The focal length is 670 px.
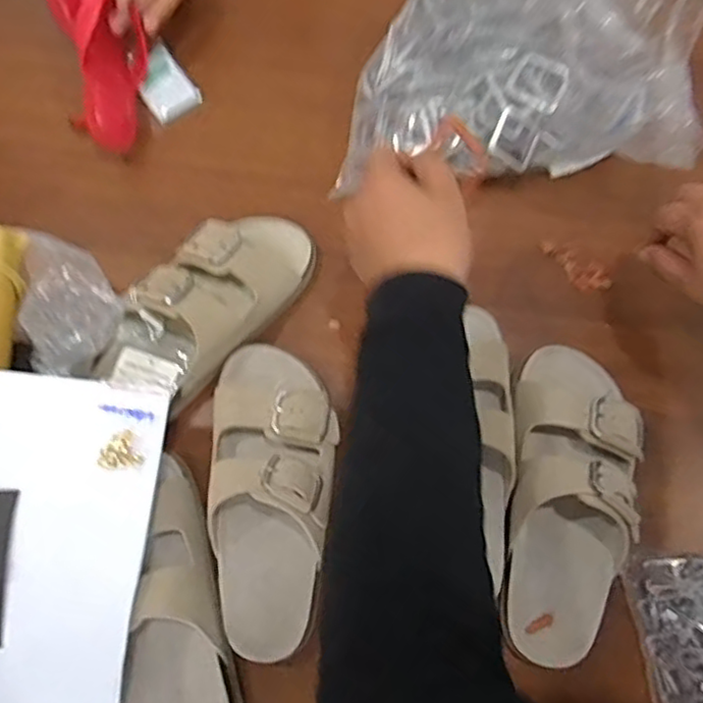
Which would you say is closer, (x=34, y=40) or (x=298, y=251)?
(x=298, y=251)

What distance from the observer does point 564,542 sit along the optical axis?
19.83 inches

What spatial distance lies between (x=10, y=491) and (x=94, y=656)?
5.12 inches

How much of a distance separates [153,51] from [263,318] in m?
0.32

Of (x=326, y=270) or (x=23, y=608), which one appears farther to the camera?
(x=326, y=270)

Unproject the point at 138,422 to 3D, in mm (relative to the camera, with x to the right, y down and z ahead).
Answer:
(-157, 52, 489)

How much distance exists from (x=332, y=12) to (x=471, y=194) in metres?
0.27

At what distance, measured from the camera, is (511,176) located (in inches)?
24.26

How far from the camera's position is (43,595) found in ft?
1.52

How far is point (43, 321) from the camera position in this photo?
0.51 meters

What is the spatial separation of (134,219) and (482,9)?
0.37 metres

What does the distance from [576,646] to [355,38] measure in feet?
1.99

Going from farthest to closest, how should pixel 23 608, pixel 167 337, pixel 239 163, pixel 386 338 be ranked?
pixel 239 163 > pixel 167 337 > pixel 23 608 > pixel 386 338

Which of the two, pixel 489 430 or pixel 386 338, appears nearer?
pixel 386 338

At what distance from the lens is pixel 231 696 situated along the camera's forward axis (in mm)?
491

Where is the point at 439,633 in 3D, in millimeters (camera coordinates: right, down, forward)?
(42, 134, 317)

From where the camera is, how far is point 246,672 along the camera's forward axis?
51.0 cm

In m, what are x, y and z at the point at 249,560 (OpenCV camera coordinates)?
(-0.079, 0.162, 0.514)

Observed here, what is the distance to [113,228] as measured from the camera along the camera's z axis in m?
0.62

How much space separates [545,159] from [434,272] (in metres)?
0.28

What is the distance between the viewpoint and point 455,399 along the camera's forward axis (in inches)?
15.81

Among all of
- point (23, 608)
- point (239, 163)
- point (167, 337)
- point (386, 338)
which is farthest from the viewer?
point (239, 163)

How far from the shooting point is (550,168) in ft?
2.04
